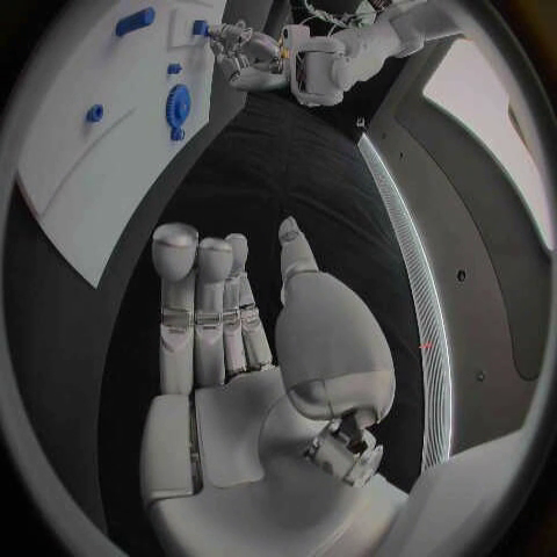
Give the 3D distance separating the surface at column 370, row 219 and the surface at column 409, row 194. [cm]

57.8 cm

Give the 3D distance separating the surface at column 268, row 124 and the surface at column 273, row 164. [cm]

51.5 cm

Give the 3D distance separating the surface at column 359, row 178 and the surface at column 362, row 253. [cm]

90.2 cm

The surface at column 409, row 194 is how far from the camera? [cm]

116.5 cm

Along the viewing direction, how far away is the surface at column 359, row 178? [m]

1.446 m

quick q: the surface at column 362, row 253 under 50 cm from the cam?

no

